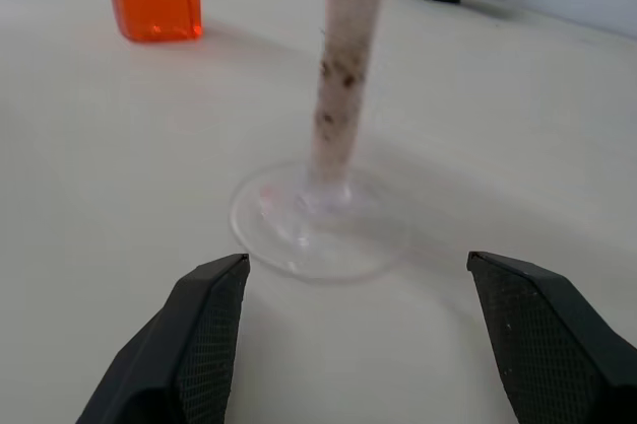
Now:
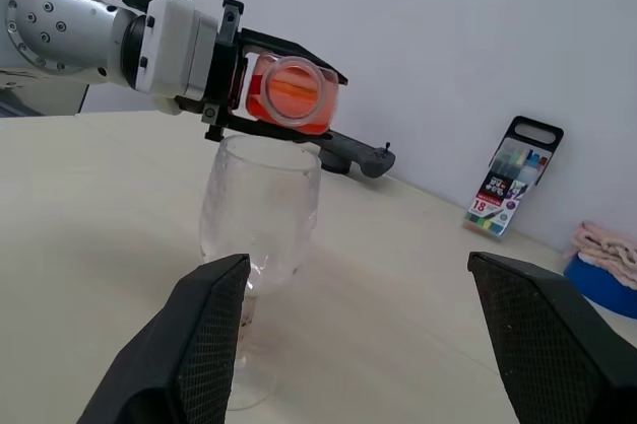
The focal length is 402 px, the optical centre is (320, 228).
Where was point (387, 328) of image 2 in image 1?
[596, 168]
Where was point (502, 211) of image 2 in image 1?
out of view
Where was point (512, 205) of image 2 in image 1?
out of view
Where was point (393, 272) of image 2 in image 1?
[570, 99]
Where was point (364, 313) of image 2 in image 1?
[544, 147]
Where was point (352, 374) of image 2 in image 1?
[561, 237]
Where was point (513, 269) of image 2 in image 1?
on the gripper
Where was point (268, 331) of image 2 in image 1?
[376, 163]
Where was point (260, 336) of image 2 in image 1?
[362, 169]
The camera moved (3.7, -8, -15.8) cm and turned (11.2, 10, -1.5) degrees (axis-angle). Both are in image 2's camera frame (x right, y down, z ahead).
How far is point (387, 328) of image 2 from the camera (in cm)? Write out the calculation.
Match in image 1: (596, 168)
Lens distortion: small
With the camera's turn undone = (596, 168) rotated by (-11.2, -10, 1.5) degrees = (502, 255)
Shift in x = 502 − 387 = 115 px
Pixels from centre = 502 − 320 = 182 px
Depth = (focal length × move right − pixels from centre × move ahead) ÷ shift = (402 × 3.7 − 182 × (-15.8)) ÷ 115 = (1487.4 − (-2875.6)) ÷ 115 = 4363 ÷ 115 = 37.9 cm
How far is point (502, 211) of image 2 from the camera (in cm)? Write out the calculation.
Match in image 1: out of view, so can't triangulate
Depth by eye ≈ 61.9 cm
